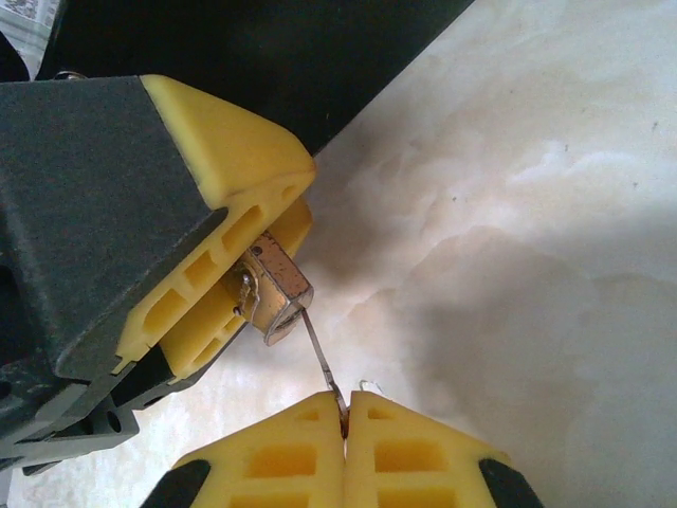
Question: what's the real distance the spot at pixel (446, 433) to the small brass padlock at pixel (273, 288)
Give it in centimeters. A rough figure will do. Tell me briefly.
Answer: 5 centimeters or so.

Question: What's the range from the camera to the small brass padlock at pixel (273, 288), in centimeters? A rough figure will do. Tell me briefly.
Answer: The depth is 10 centimeters.

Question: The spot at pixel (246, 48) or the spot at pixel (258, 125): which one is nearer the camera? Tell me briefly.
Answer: The spot at pixel (258, 125), by the look of it.

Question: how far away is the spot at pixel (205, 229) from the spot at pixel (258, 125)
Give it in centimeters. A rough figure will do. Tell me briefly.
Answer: ~3 centimeters

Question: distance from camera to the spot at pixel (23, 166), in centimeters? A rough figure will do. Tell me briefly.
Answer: The depth is 7 centimeters.

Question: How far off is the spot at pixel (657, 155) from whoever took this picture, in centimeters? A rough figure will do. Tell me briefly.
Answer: The spot at pixel (657, 155) sits about 8 centimeters away.

